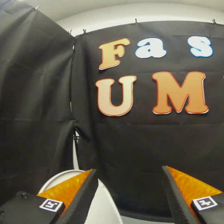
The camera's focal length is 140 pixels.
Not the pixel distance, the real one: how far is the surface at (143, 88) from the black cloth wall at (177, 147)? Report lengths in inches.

About 21 inches apart.

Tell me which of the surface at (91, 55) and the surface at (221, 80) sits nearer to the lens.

The surface at (221, 80) is nearer.

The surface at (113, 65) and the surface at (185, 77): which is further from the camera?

The more distant is the surface at (113, 65).

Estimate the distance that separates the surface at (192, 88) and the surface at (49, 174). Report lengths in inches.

Somewhere around 52 inches.

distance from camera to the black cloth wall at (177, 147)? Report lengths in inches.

It's about 31 inches away.

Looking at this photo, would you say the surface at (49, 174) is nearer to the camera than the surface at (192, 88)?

No

